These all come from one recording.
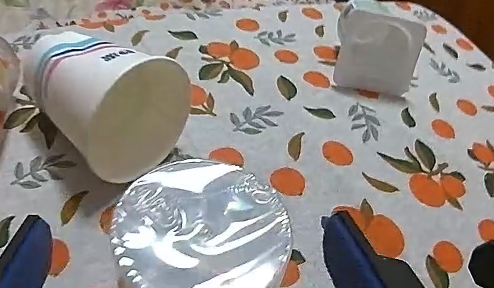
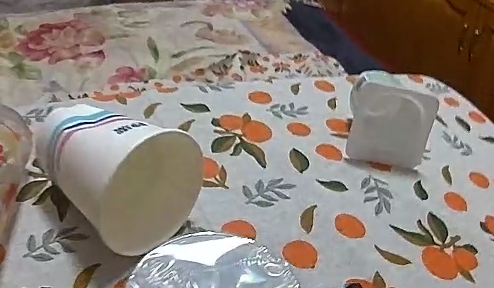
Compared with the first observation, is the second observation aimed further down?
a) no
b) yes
a)

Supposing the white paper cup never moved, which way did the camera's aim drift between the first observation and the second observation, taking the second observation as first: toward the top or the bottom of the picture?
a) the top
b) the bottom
b)

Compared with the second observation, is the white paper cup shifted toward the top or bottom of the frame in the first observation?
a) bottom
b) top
b)

